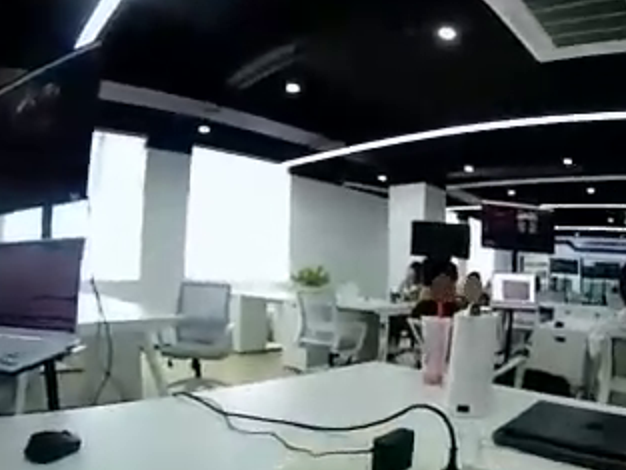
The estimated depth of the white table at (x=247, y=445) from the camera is 24.2 inches.
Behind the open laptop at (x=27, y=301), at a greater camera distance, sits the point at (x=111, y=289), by 133.7 inches.
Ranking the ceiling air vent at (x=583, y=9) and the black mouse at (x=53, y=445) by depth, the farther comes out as the ceiling air vent.
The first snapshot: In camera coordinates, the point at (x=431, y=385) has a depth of 40.9 inches.
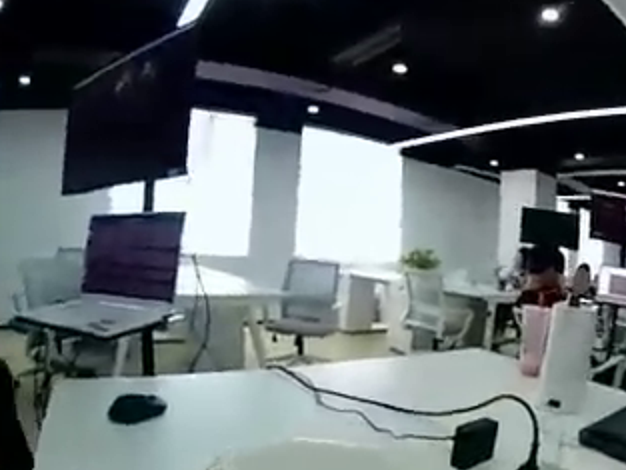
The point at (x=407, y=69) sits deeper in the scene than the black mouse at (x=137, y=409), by 130.5 inches.
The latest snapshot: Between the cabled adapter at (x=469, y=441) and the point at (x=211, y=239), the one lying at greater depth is the point at (x=211, y=239).
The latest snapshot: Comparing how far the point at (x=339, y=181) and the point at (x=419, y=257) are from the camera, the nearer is the point at (x=419, y=257).
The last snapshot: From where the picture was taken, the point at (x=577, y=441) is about 21.4 inches away.
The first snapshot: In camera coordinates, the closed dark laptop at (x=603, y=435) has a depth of 21.1 inches.
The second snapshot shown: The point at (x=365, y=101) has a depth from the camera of 180.6 inches.
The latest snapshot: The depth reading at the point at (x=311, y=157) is 211.8 inches.
